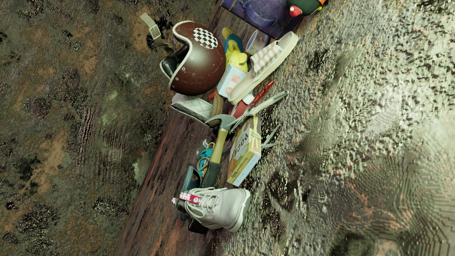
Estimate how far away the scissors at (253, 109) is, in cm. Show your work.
Opposite edges: (228, 131), (288, 90)
Real size across the line of sight ≈ 18.0 cm
Size in the image = √((288 − 228)² + (131 − 90)²) = 73 px
Focal length ≈ 330 px
Distance = focal length × real size / size in the image = 330 × 18.0 / 73 = 81.4 cm
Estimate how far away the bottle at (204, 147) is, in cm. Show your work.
Opposite edges: (214, 136), (196, 158)
Real size across the line of sight ≈ 10.1 cm
Size in the image = √((214 − 196)² + (158 − 136)²) = 28 px
Distance = focal length × real size / size in the image = 330 × 10.1 / 28 = 119.0 cm
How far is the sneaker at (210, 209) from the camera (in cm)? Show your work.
Opposite edges: (171, 203), (249, 205)
Real size across the line of sight ≈ 17.8 cm
Size in the image = √((249 − 171)² + (205 − 203)²) = 78 px
Distance = focal length × real size / size in the image = 330 × 17.8 / 78 = 75.3 cm
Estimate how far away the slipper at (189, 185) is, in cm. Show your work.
Opposite edges: (196, 169), (180, 219)
Real size across the line of sight ≈ 16.4 cm
Size in the image = √((196 − 180)² + (219 − 169)²) = 52 px
Distance = focal length × real size / size in the image = 330 × 16.4 / 52 = 104.1 cm
